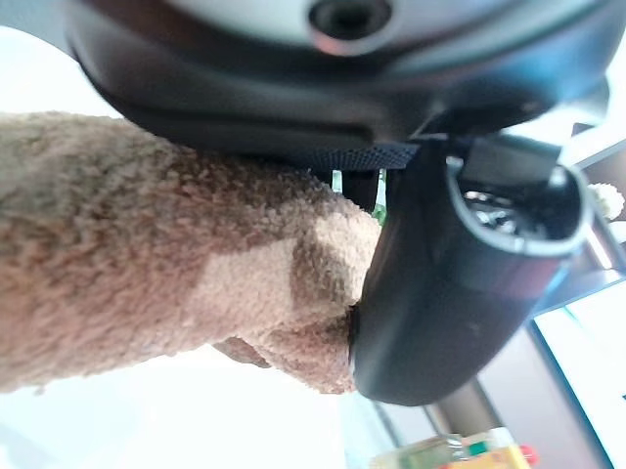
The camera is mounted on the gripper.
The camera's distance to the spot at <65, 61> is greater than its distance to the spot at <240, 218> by thirteen centimetres.
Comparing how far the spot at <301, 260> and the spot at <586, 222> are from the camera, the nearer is the spot at <586, 222>.
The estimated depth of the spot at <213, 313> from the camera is seven centimetres.
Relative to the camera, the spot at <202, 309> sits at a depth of seven centimetres.
